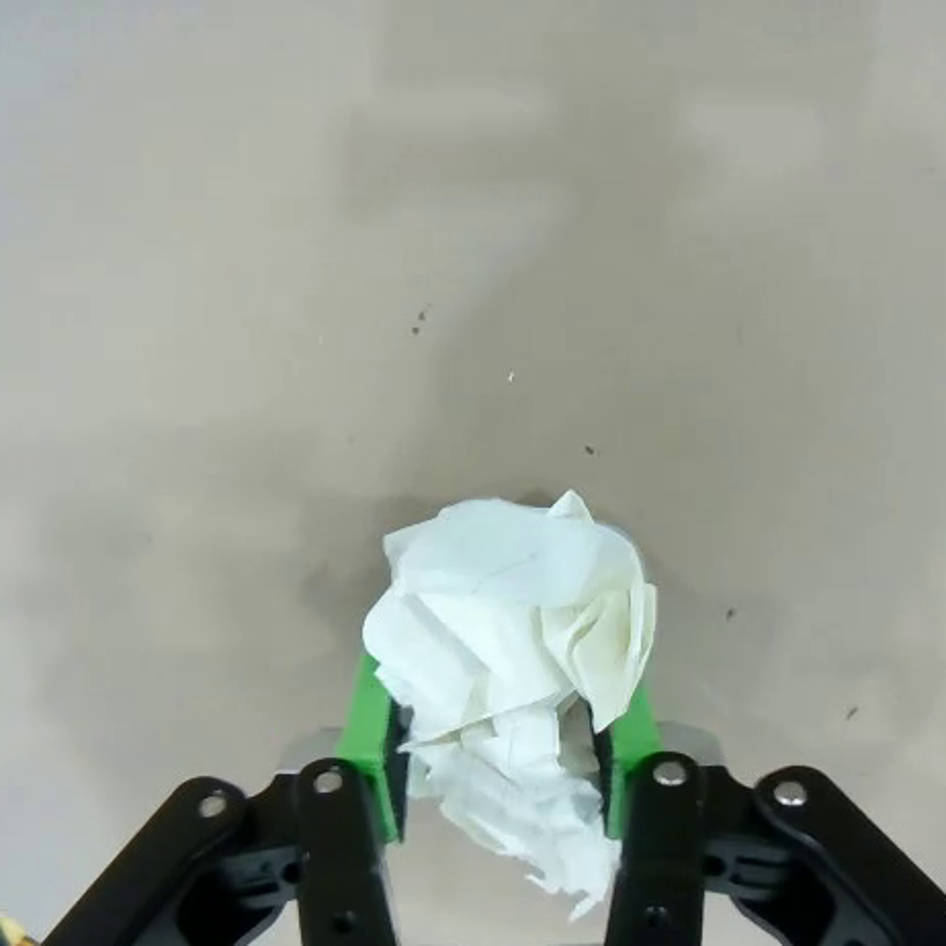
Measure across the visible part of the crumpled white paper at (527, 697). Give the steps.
True size ≈ 4.3 cm
Edges: (376, 673), (624, 713)
Size in the image = √((624 - 376)² + (713 - 673)²) = 251 px
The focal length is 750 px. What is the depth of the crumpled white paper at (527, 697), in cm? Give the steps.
Depth = focal length · true size / size in the image = 750 · 4.3 / 251 = 12.8 cm
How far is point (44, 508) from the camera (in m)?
0.142
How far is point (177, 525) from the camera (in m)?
0.142
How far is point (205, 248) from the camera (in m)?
0.115
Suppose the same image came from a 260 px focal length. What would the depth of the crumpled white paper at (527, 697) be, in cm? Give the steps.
Depth = focal length · true size / size in the image = 260 · 4.3 / 251 = 4.5 cm
